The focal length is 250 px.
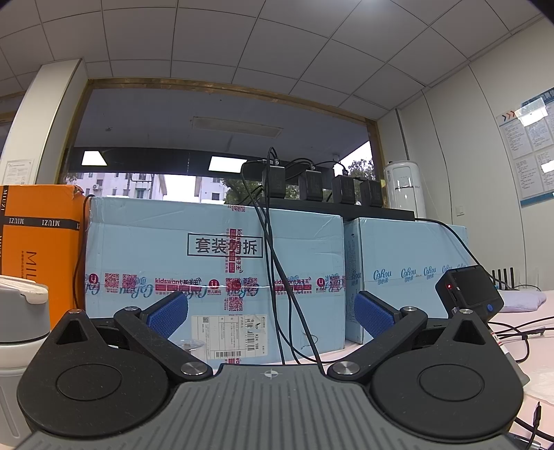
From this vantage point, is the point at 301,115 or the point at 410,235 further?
the point at 301,115

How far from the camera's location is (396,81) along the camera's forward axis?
2.108 metres

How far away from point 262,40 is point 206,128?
5.499 ft

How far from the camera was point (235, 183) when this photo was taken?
4.079 m

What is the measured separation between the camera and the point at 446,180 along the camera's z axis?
6.674 feet

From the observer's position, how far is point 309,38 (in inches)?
66.54

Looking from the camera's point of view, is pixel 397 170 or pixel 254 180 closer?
pixel 397 170

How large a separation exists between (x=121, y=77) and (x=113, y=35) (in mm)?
615

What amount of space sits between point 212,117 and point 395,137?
2.232 meters

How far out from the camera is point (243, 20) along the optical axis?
1492mm

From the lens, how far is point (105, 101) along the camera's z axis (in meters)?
2.272

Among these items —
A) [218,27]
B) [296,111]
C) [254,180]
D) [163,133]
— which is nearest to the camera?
[218,27]

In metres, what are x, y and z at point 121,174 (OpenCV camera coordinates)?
(-2.212, -0.854, 3.354)

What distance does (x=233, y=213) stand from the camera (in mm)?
451

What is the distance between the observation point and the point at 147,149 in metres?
3.543

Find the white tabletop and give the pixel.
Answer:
(541, 350)

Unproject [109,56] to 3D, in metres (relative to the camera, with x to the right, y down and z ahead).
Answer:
(-1.454, -1.594, 1.612)

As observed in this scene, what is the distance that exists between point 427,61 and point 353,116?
126.4cm
